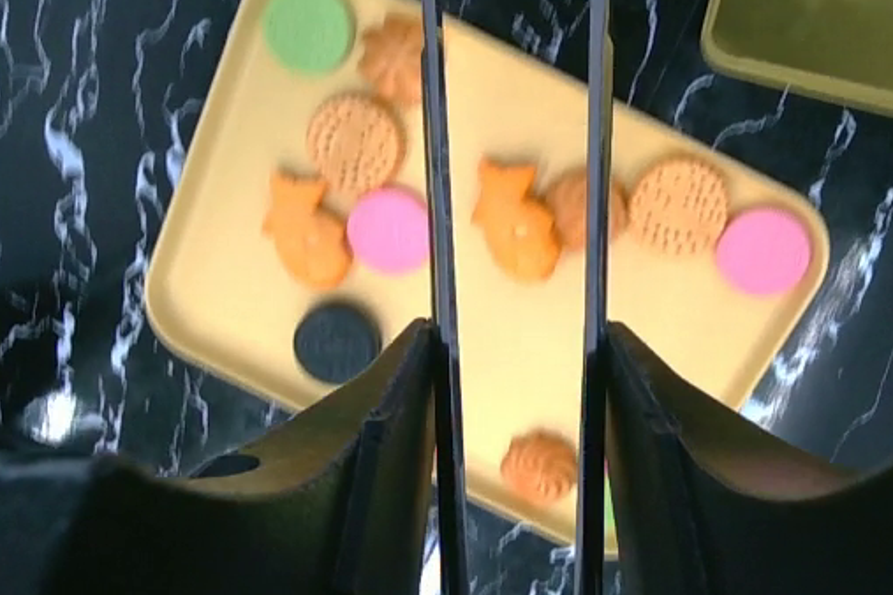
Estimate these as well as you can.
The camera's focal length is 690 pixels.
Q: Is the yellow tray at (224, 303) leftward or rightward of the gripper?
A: left
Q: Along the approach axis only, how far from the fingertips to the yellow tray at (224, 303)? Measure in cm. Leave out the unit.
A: 13.6
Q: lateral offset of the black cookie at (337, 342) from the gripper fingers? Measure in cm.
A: 9.7 left
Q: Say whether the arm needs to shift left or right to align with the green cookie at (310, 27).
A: left
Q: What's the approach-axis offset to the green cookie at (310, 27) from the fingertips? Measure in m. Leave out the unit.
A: 0.209
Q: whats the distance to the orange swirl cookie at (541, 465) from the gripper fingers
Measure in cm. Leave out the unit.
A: 23.9
